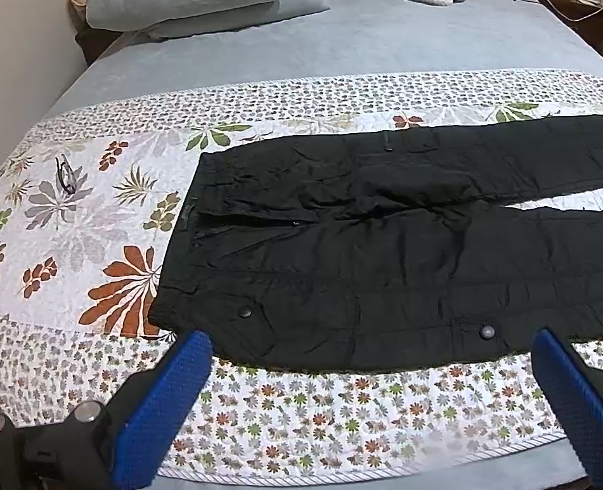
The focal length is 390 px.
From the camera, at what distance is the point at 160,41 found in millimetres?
1138

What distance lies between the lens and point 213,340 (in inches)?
16.78

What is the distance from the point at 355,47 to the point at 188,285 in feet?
2.606

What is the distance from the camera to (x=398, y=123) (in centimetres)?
70.6

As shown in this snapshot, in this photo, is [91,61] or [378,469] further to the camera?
[91,61]

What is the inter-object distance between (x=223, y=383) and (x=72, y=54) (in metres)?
1.997

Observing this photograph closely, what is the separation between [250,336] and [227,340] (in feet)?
0.089

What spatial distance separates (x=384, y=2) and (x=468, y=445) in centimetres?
134.6

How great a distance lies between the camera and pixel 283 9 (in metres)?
1.095

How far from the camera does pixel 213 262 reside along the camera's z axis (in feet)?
1.654

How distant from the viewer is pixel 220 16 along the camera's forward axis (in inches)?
42.62

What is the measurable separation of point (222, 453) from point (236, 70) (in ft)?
2.849

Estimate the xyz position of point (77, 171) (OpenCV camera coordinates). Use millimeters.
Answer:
(-474, -142, 707)

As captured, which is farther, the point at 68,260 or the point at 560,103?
the point at 560,103

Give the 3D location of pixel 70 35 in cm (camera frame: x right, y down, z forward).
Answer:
(-125.4, -102.2, 153.7)

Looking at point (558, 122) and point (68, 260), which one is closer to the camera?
point (68, 260)

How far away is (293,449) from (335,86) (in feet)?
2.406

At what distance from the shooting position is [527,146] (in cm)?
57.8

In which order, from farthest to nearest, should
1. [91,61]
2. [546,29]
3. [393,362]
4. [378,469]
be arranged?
[91,61] → [546,29] → [393,362] → [378,469]

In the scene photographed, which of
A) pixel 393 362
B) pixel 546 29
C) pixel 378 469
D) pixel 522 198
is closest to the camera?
pixel 378 469

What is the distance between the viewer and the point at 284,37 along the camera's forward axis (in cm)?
103.7

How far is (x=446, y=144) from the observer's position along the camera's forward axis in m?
0.614

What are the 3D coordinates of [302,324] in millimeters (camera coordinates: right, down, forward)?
(-1, 88, 428)
